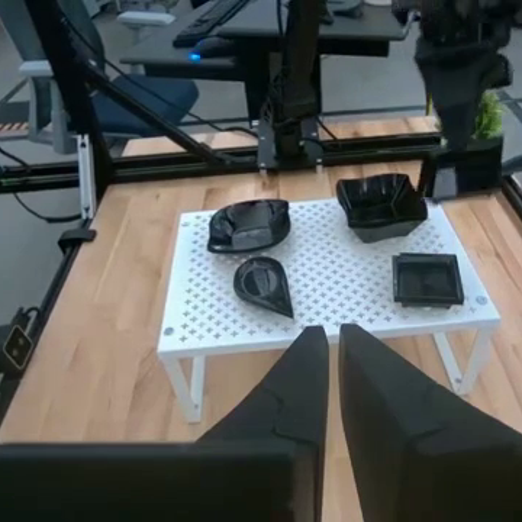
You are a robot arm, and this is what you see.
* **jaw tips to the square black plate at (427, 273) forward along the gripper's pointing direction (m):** 0.331
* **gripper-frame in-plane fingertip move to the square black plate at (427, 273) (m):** right: 0.121 / down: 0.115
